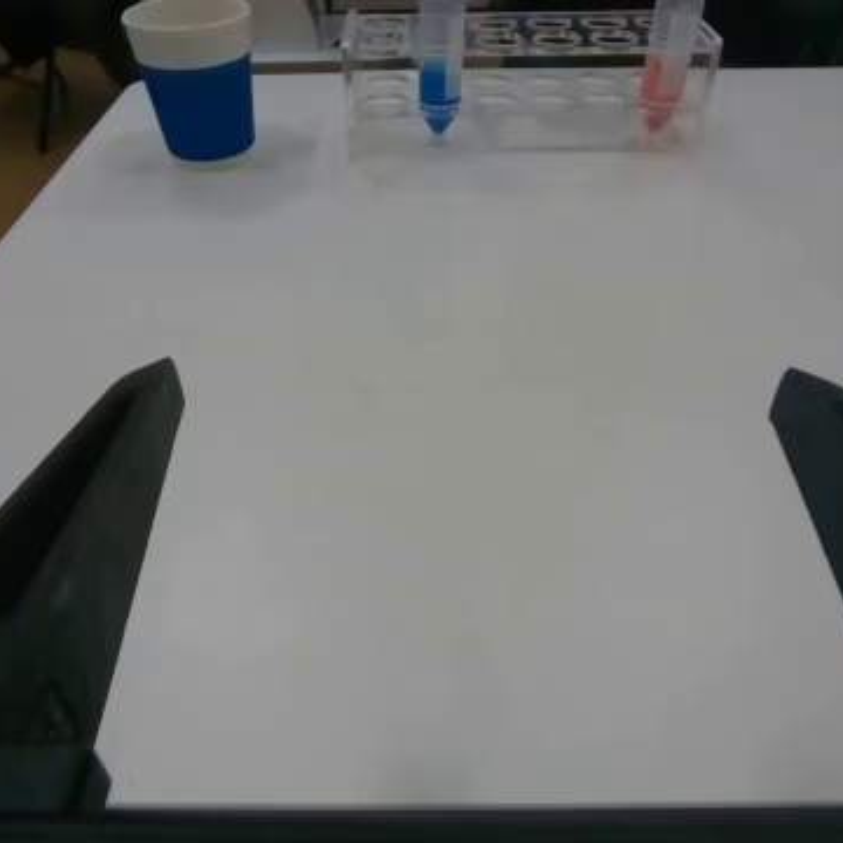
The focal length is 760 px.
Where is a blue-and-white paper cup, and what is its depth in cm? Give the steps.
Position in the image: (186, 78)
Endpoints: (146, 82), (249, 78)
Size in pixels = sqrt((249 - 146)^2 + (82 - 78)^2) = 103 px
Actual size ≈ 6.3 cm
Depth = focal length * actual size / size in pixels = 760 * 6.3 / 103 = 46.5 cm
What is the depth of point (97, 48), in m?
2.250
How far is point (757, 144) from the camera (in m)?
0.518
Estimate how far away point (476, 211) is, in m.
0.455
